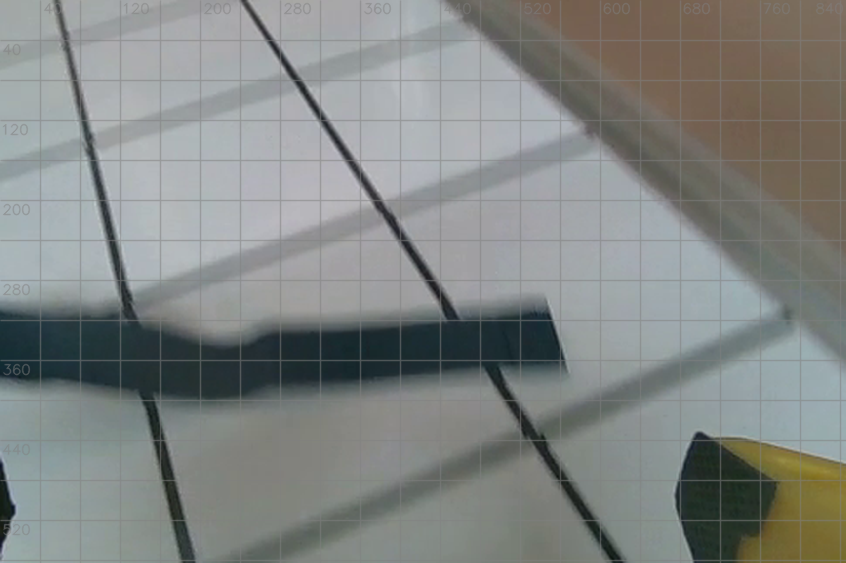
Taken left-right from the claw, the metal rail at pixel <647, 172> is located 12 cm to the right.
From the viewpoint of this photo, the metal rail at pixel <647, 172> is 26 cm away.
